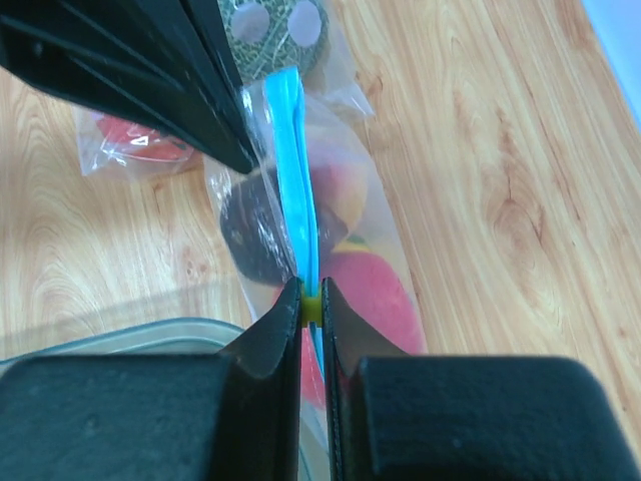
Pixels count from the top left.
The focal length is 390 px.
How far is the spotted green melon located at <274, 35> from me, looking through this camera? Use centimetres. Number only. 24.4
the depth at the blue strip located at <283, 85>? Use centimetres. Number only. 11.5
